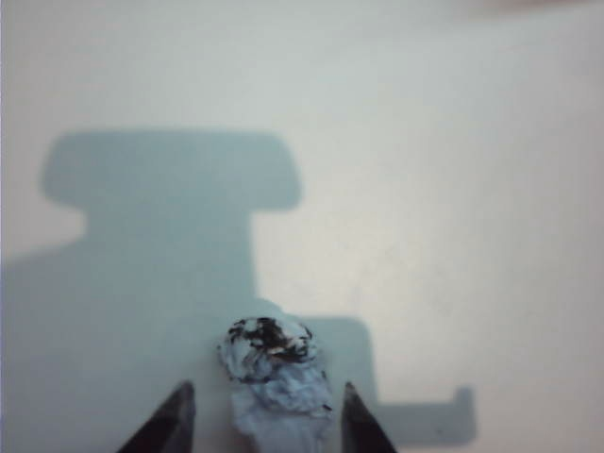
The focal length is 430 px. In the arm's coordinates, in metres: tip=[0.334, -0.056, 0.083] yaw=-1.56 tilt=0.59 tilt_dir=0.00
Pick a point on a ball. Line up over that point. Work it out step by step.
Ball: at (275, 363)
Going straight down, the gripper lands at: (278, 364)
Error right in the picture ≈ -0.001 m
Error up in the picture ≈ 0.000 m
Picture right, in the arm's axes = (cos(yaw), sin(yaw)) = (cos(-1.56), sin(-1.56)) = (0.011, -1.000)
Picture up, in the arm's axes = (-sin(yaw), cos(yaw)) = (1.000, 0.011)
Move = error right × picture right + error up × picture up = -0.001 × (0.011, -1.000) + 0.000 × (1.000, 0.011) = (0.000, 0.001) m
New position = tip + move = (0.334, -0.056) + (0.000, 0.001) = (0.334, -0.055) m
Length of the move = √(0.000² + 0.001²) = 0.001 m
Lined up before moving (within 0.02 m)? 0.001 < 0.02, so yes
